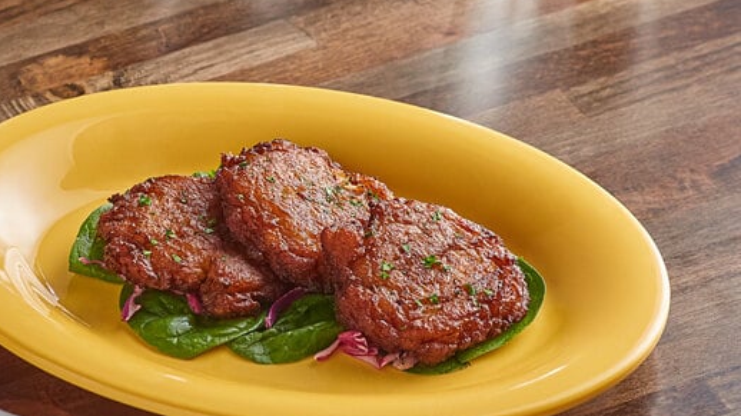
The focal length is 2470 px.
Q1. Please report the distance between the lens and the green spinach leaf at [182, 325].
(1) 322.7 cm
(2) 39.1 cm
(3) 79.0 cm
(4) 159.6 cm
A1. (3) 79.0 cm

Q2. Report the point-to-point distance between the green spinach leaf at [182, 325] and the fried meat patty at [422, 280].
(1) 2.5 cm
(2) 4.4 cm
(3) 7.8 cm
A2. (3) 7.8 cm

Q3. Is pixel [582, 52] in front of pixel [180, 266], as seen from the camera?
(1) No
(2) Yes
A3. (1) No

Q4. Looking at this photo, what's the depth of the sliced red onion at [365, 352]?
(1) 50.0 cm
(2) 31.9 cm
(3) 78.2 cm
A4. (3) 78.2 cm

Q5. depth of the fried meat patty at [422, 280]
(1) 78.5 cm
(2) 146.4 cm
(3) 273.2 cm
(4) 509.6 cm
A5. (1) 78.5 cm

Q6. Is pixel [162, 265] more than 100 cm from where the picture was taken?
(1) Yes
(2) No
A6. (2) No

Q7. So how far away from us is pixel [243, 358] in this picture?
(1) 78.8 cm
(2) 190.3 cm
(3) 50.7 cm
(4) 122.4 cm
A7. (1) 78.8 cm

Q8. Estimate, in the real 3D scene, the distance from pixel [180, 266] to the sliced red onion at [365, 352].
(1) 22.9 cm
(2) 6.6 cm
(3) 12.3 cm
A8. (2) 6.6 cm

